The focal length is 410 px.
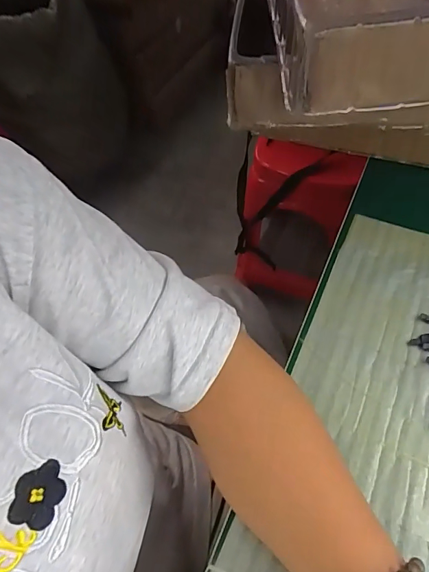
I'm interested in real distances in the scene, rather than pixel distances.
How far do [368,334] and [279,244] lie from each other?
3.084ft

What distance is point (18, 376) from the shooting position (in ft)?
0.658

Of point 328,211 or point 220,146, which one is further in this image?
point 220,146

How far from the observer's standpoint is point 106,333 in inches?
9.77

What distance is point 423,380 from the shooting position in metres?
0.305

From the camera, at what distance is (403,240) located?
376 mm

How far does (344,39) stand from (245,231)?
86.6 centimetres

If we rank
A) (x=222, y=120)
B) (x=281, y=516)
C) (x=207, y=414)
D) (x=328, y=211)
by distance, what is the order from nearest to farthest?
(x=281, y=516) → (x=207, y=414) → (x=328, y=211) → (x=222, y=120)

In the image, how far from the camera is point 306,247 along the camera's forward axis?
3.953 ft

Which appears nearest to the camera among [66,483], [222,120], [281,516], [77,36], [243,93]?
[66,483]

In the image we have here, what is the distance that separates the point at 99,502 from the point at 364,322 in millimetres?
235

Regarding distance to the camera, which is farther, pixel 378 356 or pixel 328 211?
pixel 328 211

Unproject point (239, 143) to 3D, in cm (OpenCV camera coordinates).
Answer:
(9.8, -50.7, 149.7)

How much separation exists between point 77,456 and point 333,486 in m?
0.139

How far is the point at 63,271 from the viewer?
228mm

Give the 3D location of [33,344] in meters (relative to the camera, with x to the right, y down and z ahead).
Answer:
(-0.084, 0.028, 0.204)

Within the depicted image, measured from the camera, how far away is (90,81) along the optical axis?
5.087 feet

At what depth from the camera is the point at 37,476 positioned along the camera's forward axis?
0.630ft

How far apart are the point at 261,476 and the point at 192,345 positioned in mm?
90

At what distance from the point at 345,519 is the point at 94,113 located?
1.752m

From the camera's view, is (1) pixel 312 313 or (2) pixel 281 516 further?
(1) pixel 312 313

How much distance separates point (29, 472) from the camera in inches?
7.44

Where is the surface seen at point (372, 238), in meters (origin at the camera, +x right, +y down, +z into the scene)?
(0.151, -0.045, 0.383)
